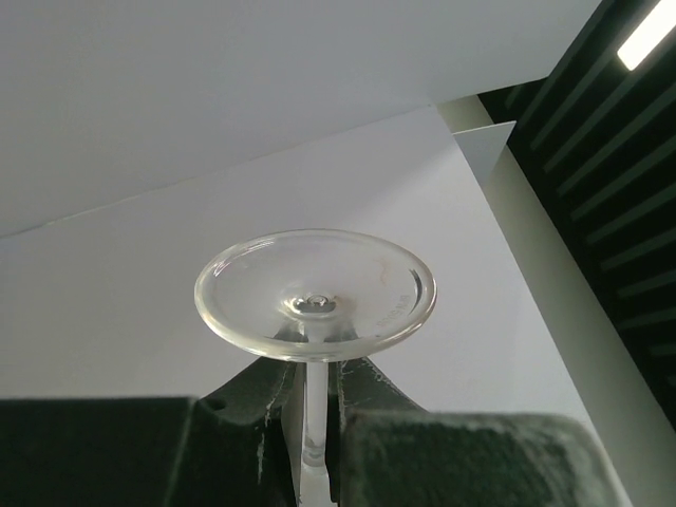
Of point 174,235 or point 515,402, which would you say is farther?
point 174,235

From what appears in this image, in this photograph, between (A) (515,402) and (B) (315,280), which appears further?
(A) (515,402)

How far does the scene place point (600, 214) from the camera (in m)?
1.948

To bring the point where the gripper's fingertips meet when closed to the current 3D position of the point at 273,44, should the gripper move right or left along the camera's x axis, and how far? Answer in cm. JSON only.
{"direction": "left", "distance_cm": 9.2}

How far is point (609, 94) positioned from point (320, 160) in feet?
5.131

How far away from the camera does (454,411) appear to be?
67.2 cm

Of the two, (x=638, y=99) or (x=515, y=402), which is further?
(x=638, y=99)

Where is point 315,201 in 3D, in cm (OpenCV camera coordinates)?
(-5.3, -10.5, 77.3)

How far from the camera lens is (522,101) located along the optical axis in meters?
2.197

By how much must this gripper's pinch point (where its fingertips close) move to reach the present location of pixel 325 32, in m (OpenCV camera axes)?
(-0.017, -0.353, 0.448)

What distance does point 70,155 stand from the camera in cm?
62.6

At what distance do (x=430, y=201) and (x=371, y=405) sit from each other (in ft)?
2.414

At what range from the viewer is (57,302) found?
2.266ft

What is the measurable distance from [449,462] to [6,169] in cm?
77.8

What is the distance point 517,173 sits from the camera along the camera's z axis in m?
2.300

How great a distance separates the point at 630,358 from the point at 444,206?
1.793 metres

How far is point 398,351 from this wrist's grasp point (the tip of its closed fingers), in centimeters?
57.5

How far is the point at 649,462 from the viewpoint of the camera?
1.806 meters

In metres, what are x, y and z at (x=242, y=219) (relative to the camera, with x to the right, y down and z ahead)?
(-0.186, -0.070, 0.757)

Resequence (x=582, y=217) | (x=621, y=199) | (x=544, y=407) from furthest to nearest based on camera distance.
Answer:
(x=582, y=217), (x=621, y=199), (x=544, y=407)

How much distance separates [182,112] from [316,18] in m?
0.247

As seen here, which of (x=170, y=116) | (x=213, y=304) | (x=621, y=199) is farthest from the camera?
(x=621, y=199)

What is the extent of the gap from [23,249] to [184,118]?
38.5cm

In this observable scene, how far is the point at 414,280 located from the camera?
122 millimetres

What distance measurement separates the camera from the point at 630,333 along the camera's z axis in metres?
1.980

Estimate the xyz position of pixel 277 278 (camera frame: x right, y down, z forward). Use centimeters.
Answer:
(-2.0, 0.6, 12.6)

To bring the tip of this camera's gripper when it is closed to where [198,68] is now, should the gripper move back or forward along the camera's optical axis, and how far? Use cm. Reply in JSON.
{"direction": "forward", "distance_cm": 42.5}
